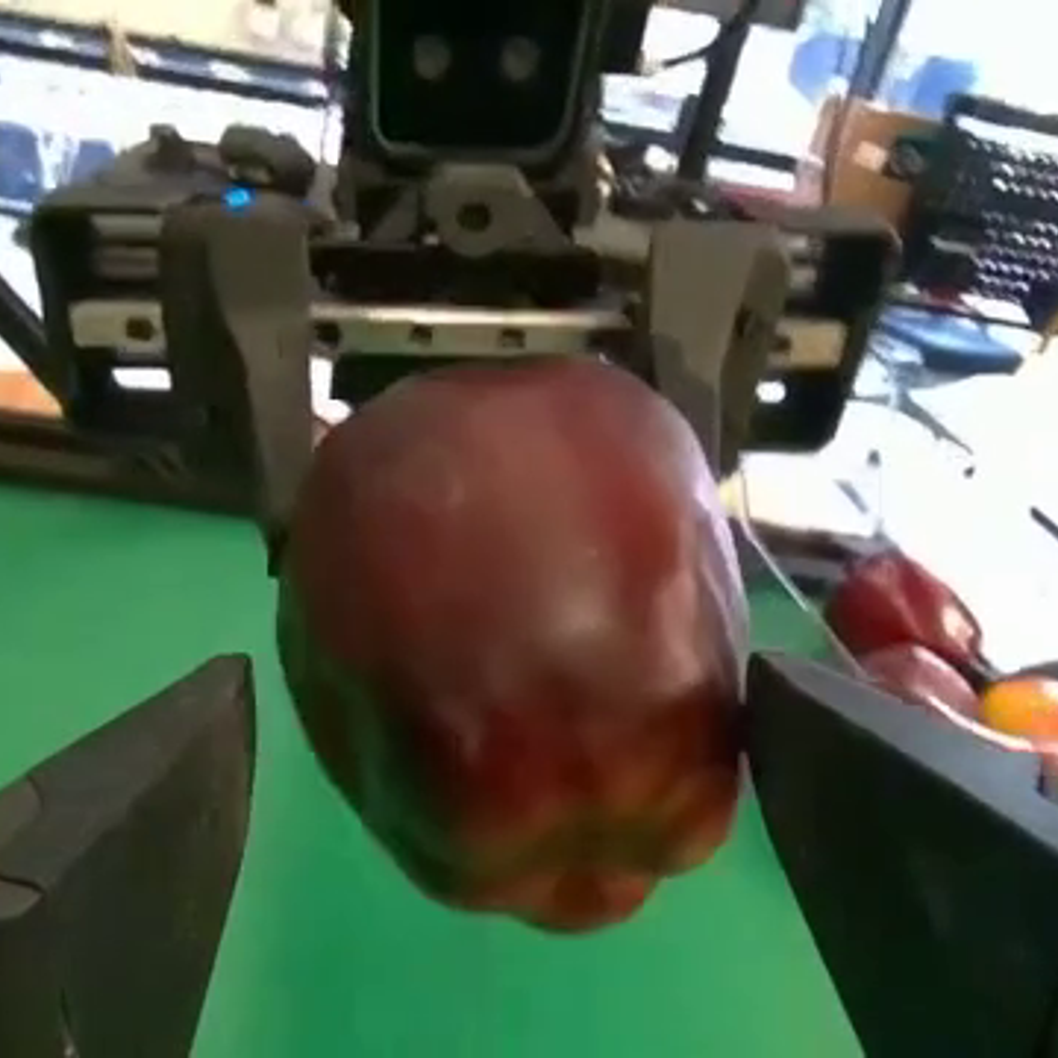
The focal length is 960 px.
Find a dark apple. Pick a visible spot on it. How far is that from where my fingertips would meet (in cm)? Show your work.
Where the fingertips would meet: pixel (516, 693), depth ~ 10.9 cm
Dark apple: pixel (515, 612), depth ~ 10.5 cm
Ahead = object depth - fingertip depth = 10.5 - 10.9 = -0.4 cm
Right of the fingertips ~ 0.0 cm
Down from the fingertips ~ -0.9 cm
Straight-line distance = sqrt(ahead**2 + right**2 + down**2) = sqrt((-0.4)**2 + 0.0**2 + (-0.9)**2) = 1.0 cm
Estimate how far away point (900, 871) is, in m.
0.076
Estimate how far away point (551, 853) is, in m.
0.108
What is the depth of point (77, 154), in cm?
345.3
